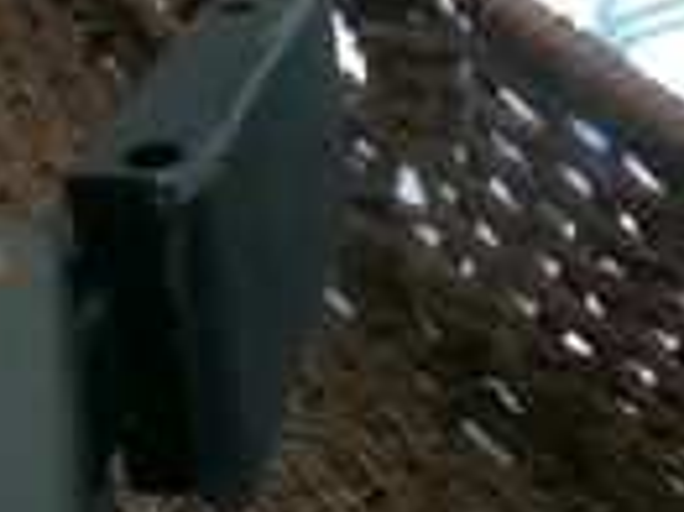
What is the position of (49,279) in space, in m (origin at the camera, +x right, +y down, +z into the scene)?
(-0.019, 0.001, 0.079)

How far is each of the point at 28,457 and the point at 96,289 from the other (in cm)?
2.1

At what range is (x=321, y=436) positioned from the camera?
0.257 meters

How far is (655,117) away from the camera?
0.158m

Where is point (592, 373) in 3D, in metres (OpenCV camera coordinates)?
(0.045, 0.021, 0.202)

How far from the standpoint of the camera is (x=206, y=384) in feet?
0.283

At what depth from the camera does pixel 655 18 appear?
1.095 ft

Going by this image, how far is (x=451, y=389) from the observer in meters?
0.258

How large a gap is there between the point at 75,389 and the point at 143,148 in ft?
0.067

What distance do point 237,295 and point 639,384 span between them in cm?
12.2

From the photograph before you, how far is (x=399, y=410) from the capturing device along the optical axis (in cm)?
25.9

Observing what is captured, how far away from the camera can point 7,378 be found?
2.80 inches

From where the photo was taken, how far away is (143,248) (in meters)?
0.082

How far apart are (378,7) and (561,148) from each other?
0.047 m

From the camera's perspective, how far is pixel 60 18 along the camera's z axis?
34.1cm

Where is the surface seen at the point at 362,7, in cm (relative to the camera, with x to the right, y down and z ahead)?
(0.4, -4.6, 20.9)
